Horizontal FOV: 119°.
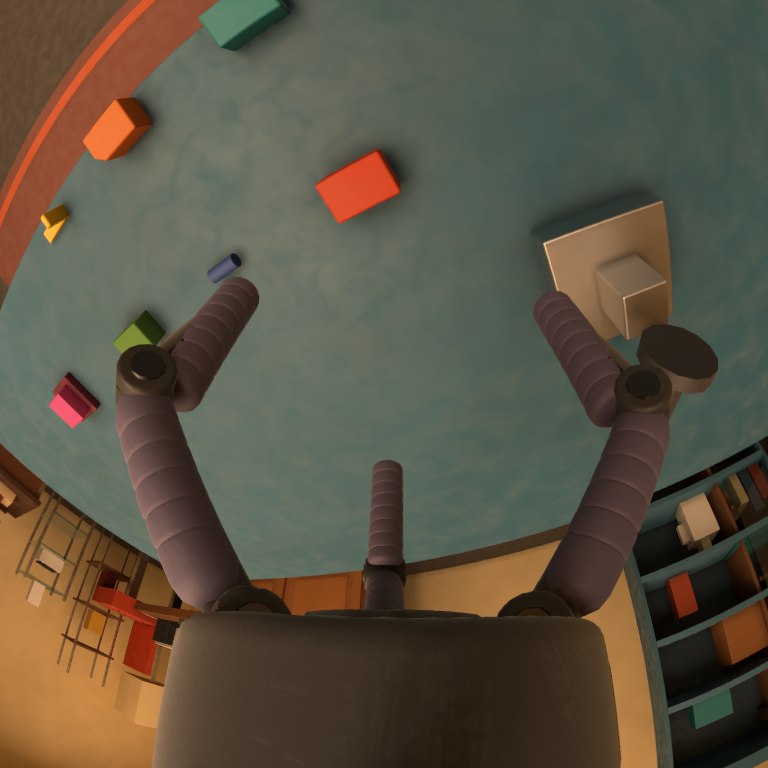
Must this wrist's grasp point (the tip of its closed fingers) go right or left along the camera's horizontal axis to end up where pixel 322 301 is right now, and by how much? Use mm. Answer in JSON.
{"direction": "left", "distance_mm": 51}

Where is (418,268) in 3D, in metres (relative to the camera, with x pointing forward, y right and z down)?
(0.257, 0.025, -0.083)

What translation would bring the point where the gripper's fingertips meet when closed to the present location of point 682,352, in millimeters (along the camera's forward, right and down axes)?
(28, 162, -12)

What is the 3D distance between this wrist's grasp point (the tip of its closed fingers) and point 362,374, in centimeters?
19.6

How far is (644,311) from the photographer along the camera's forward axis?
19.0 cm

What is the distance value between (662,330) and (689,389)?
0.146 ft

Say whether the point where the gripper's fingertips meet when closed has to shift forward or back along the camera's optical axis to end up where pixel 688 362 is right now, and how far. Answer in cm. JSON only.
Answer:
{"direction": "forward", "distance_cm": 2.2}

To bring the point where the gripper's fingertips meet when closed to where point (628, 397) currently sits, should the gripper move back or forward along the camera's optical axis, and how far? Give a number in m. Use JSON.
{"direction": "back", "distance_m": 0.064}

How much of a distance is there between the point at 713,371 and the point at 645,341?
44 mm

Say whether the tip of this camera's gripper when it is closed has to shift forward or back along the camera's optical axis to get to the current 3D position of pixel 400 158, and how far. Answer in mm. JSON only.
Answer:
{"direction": "forward", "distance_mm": 75}

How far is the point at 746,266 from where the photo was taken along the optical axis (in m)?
0.217

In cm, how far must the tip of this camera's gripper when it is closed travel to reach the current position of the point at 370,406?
22.2

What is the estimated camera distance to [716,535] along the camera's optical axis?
4.074 feet

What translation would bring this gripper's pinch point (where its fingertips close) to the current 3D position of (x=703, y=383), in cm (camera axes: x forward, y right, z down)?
(1.3, 16.4, 0.5)

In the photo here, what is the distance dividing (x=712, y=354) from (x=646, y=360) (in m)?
0.048

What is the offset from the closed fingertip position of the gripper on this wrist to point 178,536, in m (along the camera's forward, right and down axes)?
(-0.079, -0.037, 0.031)

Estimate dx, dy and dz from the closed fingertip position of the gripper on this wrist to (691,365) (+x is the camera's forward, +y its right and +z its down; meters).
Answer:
(0.020, 0.161, -0.004)

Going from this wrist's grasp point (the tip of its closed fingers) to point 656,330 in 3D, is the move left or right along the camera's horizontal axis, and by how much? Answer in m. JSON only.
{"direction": "right", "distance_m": 0.157}

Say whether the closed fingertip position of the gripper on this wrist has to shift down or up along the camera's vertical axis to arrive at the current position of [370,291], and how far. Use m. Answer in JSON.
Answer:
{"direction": "up", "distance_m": 0.064}

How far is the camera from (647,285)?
18.1 centimetres
